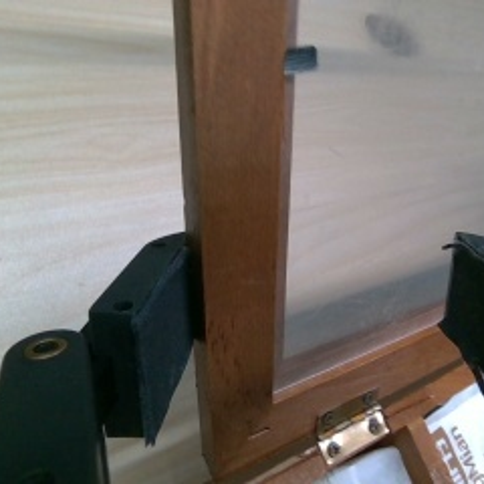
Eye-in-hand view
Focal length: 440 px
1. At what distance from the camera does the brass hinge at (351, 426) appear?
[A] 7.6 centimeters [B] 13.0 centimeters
[B] 13.0 centimeters
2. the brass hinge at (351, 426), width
1.4 centimeters
